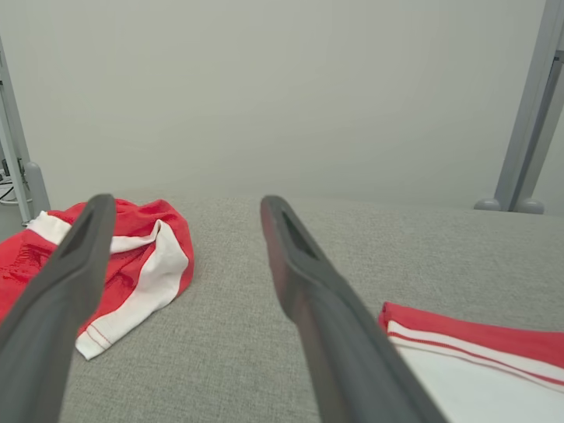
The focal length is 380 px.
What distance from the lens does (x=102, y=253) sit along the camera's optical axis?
81 millimetres

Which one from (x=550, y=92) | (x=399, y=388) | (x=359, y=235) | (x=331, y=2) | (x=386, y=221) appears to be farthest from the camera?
(x=550, y=92)

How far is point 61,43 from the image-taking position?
2.141ft

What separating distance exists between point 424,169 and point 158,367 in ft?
1.940

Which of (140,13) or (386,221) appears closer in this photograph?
(386,221)

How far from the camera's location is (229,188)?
2.494ft

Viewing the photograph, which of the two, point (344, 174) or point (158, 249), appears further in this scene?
point (344, 174)

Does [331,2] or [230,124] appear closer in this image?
[331,2]

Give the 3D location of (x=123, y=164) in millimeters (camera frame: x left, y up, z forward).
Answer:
(340, 100, 770)

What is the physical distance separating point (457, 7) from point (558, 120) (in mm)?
242

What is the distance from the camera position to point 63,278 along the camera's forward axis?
0.068m

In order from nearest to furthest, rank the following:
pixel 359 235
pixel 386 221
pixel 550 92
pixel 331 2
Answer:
pixel 359 235
pixel 386 221
pixel 331 2
pixel 550 92

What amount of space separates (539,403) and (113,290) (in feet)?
0.868

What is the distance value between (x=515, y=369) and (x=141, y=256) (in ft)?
0.803

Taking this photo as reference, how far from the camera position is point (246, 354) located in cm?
24.7

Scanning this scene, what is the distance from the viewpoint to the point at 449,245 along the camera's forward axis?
14.59 inches

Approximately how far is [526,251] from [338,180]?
15.35 inches

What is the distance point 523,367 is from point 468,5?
0.527 m

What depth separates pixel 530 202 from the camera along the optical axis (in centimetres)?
72.4

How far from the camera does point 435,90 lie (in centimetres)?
64.0

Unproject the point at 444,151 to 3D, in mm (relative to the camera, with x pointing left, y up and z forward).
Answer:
(-264, 102, 685)

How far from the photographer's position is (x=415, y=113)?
66.0 centimetres

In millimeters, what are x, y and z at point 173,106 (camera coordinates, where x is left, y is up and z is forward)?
(206, 203, 694)
